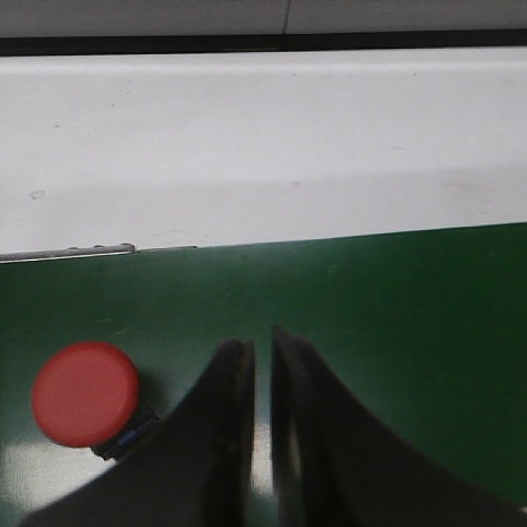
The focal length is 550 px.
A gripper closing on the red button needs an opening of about 0.041 meters.
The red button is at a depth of 0.224 meters.
